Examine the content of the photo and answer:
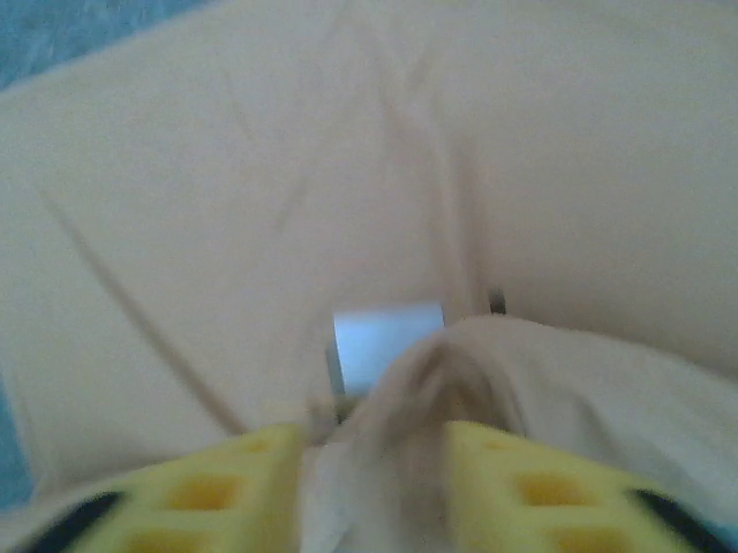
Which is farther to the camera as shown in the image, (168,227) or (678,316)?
(168,227)

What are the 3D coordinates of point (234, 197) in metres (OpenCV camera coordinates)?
(-0.079, -0.043, 0.256)

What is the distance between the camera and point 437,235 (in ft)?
0.743

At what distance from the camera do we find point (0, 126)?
0.975ft

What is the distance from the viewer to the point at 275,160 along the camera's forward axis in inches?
9.63

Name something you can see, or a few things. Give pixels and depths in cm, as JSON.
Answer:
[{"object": "white neck label", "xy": [386, 340], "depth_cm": 24.4}]

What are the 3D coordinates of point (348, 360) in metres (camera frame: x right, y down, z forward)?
(-0.014, 0.049, 0.253)

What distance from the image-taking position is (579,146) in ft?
0.659

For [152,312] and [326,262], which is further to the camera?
[152,312]

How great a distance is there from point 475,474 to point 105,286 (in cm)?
29.8

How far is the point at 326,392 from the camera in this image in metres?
0.261

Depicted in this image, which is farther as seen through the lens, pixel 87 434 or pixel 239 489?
pixel 87 434

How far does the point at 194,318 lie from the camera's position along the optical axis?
0.279m

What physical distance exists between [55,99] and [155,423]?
0.717 ft

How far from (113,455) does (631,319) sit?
342 mm

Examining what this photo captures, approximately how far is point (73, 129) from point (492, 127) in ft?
0.838

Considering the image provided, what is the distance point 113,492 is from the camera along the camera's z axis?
0.065 meters

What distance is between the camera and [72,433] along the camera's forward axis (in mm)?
330
